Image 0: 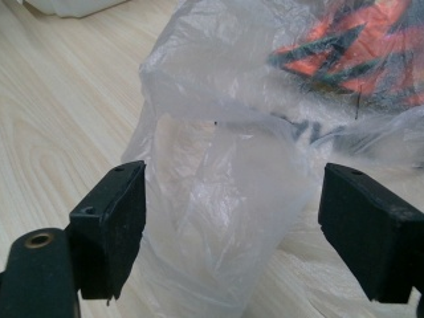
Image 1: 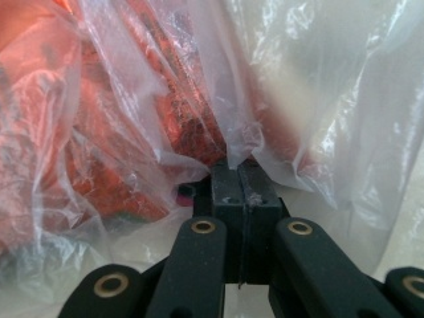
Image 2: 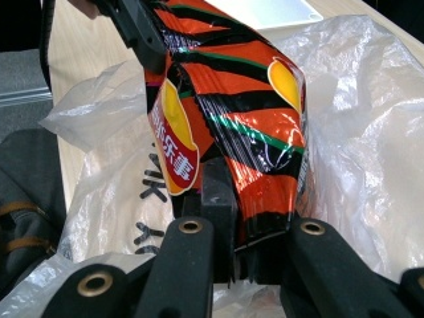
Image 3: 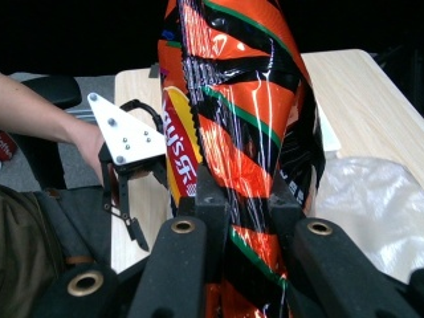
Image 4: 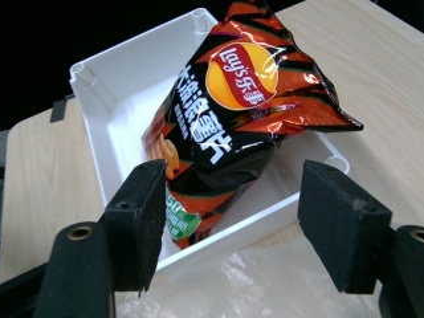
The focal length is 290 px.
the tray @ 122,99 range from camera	42.4 cm
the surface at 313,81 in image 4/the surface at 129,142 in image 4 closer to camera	the surface at 313,81 in image 4
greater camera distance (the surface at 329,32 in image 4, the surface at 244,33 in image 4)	the surface at 329,32 in image 4
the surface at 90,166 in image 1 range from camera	11.6 cm
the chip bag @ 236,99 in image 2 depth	9.2 cm
